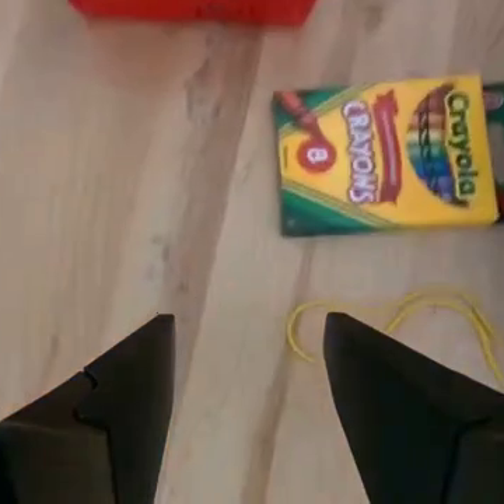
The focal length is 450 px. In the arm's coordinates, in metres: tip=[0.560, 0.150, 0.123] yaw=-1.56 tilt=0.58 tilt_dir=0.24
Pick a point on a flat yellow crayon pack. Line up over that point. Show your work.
Flat yellow crayon pack: pixel (399, 156)
Where the gripper would land: (263, 339)
Error right in the picture ≈ 0.066 m
Error up in the picture ≈ 0.082 m
Picture right, in the arm's axes = (cos(yaw), sin(yaw)) = (cos(-1.56), sin(-1.56)) = (0.011, -1.000)
Picture up, in the arm's axes = (-sin(yaw), cos(yaw)) = (1.000, 0.011)
Move = error right · picture right + error up · picture up = 0.066 · (0.011, -1.000) + 0.082 · (1.000, 0.011) = (0.083, -0.065) m
Target = tip + move = (0.560, 0.150) + (0.083, -0.065) = (0.643, 0.085) m
Length of the move = √(0.083² + (-0.065)²) = 0.105 m
Already lined up (within 0.02 m)? 0.105 ≥ 0.02, so no
